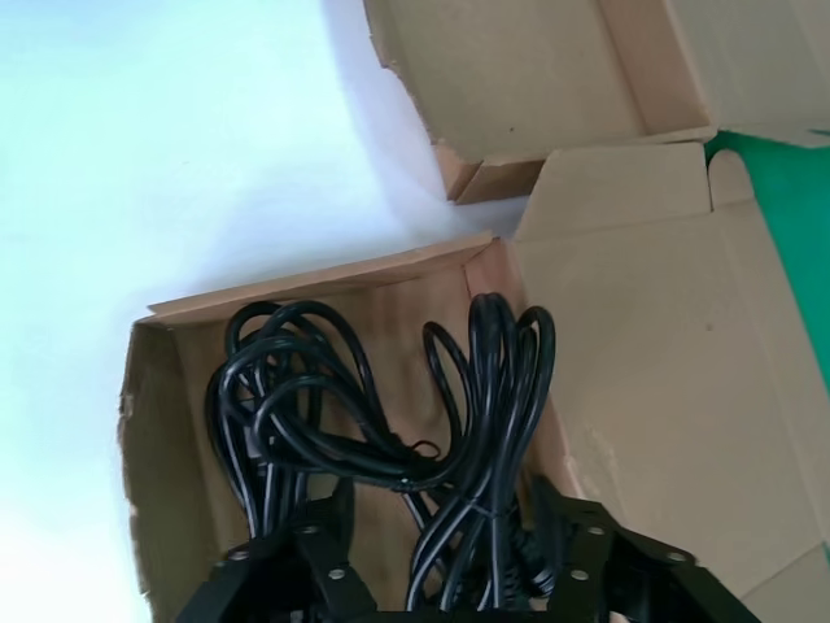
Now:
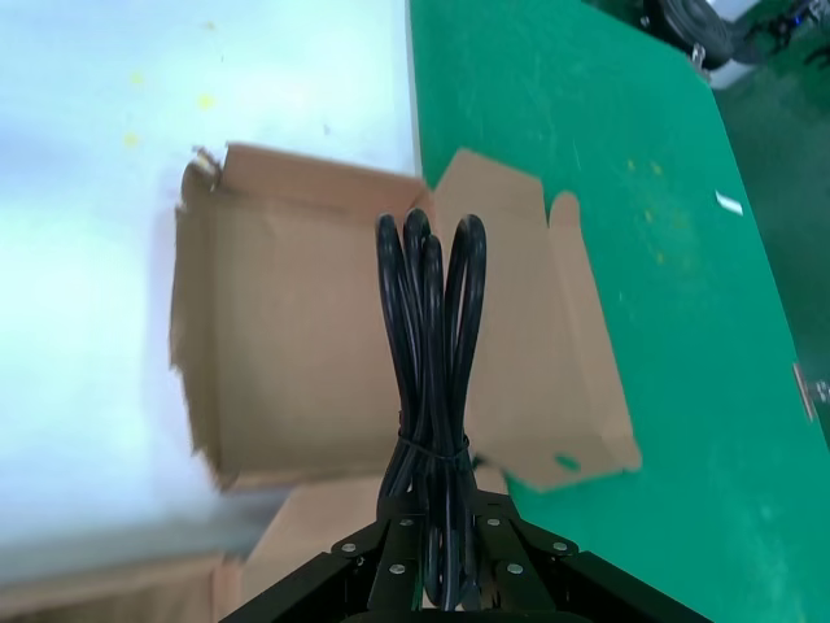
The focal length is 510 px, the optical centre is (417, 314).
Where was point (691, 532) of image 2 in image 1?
out of view
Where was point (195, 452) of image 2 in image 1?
[433, 141]
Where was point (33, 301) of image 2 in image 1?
[227, 43]
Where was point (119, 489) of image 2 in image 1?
[360, 210]
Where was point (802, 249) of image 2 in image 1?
out of view
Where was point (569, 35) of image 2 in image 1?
out of view
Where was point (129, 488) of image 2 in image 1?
[368, 208]
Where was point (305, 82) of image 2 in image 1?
out of view
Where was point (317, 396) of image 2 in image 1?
[522, 106]
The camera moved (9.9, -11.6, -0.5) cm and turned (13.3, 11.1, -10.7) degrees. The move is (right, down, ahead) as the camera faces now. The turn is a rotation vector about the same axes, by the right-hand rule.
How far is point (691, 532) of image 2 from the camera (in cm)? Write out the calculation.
Same point in image 1: out of view, so can't triangulate
Estimated depth ≈ 51.6 cm
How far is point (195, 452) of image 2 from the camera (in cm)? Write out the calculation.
Same point in image 1: (433, 141)
Lens distortion: small
Corrected for the turn = (433, 141) rotated by (-13.3, -11.1, 10.7) degrees = (355, 261)
Shift in y = 261 − 452 = -191 px
Pixels from centre = 261 − 314 = -53 px
Depth = (focal length × move down − pixels from centre × move ahead) / shift = (510 × (-11.6) − (-53) × (-0.5)) / (-191) = (-5916 − 26.5) / (-191) = -5942.5 / (-191) = 31.1 cm
